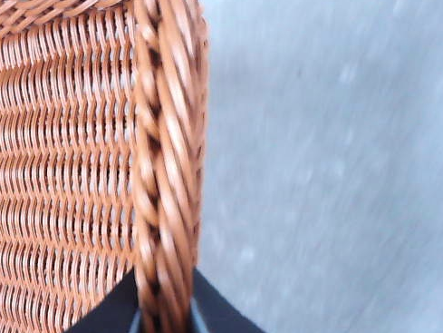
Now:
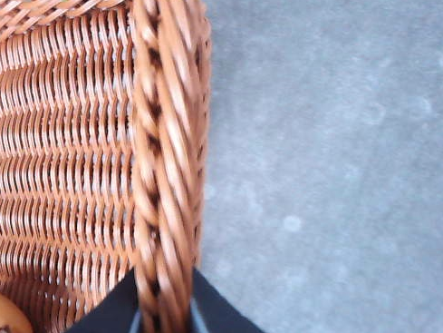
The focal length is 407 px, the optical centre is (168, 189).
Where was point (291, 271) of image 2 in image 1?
[246, 303]
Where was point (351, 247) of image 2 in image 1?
[290, 281]
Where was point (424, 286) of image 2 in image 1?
[343, 309]
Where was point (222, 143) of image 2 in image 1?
hidden
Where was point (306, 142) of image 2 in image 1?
[254, 202]
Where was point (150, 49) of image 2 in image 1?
moved
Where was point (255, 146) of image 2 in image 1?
[215, 204]
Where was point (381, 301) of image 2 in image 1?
[314, 323]
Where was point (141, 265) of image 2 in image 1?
moved
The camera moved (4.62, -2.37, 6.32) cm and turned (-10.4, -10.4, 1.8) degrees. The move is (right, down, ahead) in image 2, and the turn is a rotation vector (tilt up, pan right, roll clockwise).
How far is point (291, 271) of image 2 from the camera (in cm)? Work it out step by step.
In image 1: (246, 303)
Lens distortion: small
Corrected for the turn = (246, 303) rotated by (10.4, 10.4, -1.8) degrees = (325, 226)
Shift in y = 226 - 271 = -45 px
Pixels from centre = 226 - 189 = 37 px
Depth = (focal length * move down - pixels from centre * move ahead) / shift = (407 * (-2.37) - 37 * 6.32) / (-45) = (-964.59 - 233.84) / (-45) = -1198.43 / (-45) = 26.6 cm
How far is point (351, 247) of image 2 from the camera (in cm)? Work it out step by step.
In image 1: (290, 281)
Lens distortion: small
Corrected for the turn = (290, 281) rotated by (10.4, 10.4, -1.8) degrees = (374, 204)
Shift in y = 204 - 247 = -43 px
Pixels from centre = 204 - 189 = 15 px
Depth = (focal length * move down - pixels from centre * move ahead) / shift = (407 * (-2.37) - 15 * 6.32) / (-43) = (-964.59 - 94.8) / (-43) = -1059.39 / (-43) = 24.6 cm
